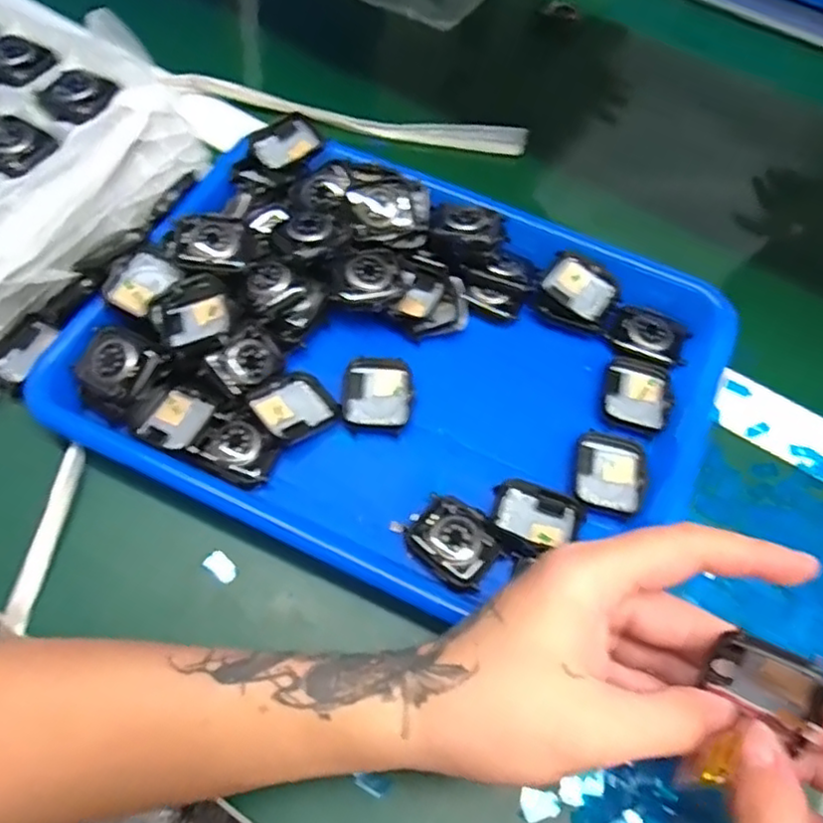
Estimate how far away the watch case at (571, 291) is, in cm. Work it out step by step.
Opposite edges: (543, 273), (608, 314)
Physical size ≈ 4.8 cm
Size in pixels = √((608 − 543)² + (314 − 273)²) = 77 px
Focal length ≈ 660 px
Depth = focal length × physical size / size in pixels = 660 × 4.8 / 77 = 41.1 cm
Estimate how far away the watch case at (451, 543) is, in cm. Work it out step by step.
Opposite edges: (409, 521), (478, 584)
Physical size ≈ 4.7 cm
Size in pixels = √((478 − 409)² + (584 − 521)²) = 93 px
Depth = focal length × physical size / size in pixels = 660 × 4.7 / 93 = 33.4 cm
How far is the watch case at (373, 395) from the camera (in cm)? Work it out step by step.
Opposite edges: (377, 358), (377, 431)
Physical size ≈ 4.1 cm
Size in pixels = 431 − 358 = 73 px
Depth = focal length × physical size / size in pixels = 660 × 4.1 / 73 = 37.1 cm
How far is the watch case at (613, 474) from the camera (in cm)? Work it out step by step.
Opposite edges: (609, 436), (609, 512)
Physical size ≈ 4.1 cm
Size in pixels = 512 − 436 = 76 px
Depth = focal length × physical size / size in pixels = 660 × 4.1 / 76 = 35.6 cm
